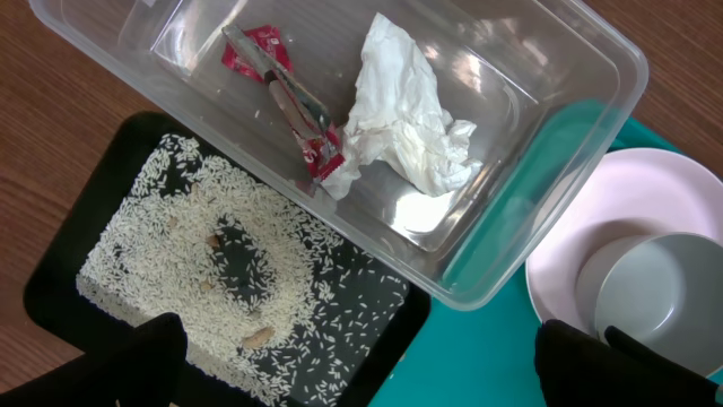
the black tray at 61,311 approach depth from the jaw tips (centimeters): 15.7
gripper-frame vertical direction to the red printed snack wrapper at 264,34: up
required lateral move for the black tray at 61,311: left
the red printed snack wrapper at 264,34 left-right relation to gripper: left
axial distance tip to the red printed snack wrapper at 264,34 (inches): 9.5
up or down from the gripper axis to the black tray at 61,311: down
